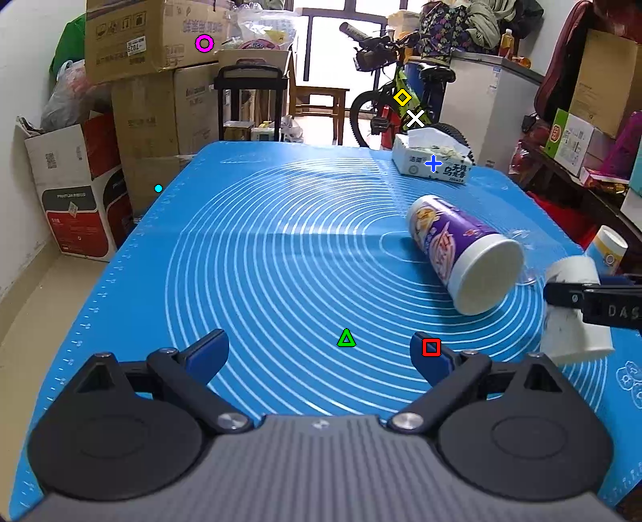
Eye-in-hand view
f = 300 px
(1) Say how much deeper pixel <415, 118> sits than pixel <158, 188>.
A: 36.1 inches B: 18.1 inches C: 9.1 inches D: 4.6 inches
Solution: C
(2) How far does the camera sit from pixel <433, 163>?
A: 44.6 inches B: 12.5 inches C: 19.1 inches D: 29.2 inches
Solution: C
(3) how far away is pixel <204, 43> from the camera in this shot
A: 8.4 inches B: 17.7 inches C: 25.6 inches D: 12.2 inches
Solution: C
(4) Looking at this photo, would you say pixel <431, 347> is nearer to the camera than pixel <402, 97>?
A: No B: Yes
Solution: B
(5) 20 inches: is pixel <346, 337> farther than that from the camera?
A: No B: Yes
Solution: A
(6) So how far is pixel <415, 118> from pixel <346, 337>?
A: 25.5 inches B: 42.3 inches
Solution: B
